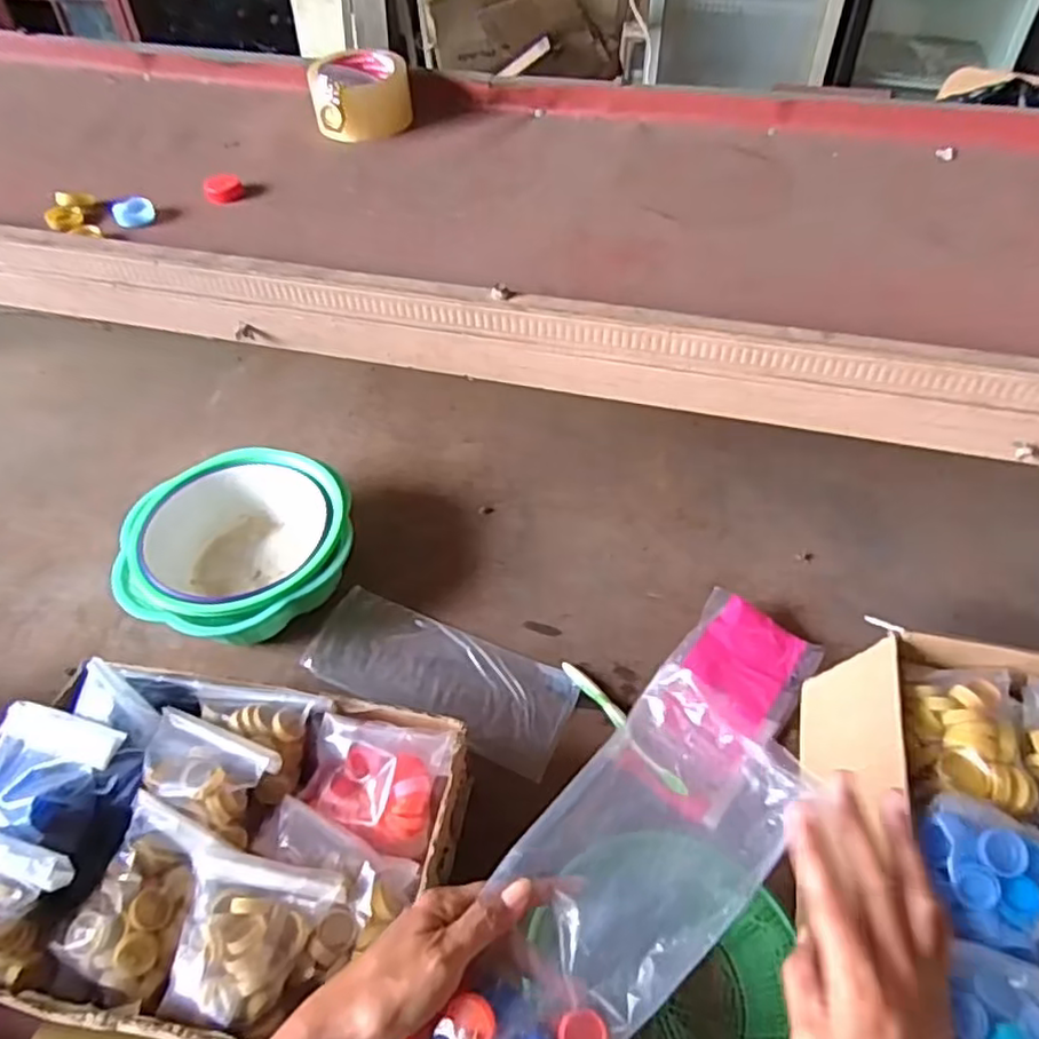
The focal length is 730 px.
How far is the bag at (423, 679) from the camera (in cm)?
80.6
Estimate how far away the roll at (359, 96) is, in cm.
76.4
